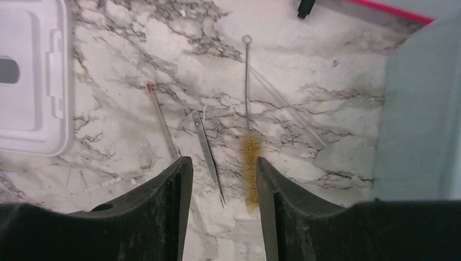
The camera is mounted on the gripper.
Prompt: How far to the left or right of where the gripper is pointing is the white lid at (36, 72)? No need to be exact.
Response: 245 millimetres left

Prompt: What's the z-distance of the white lid at (36, 72) from the camera? No need to be exact.
Response: 298 millimetres

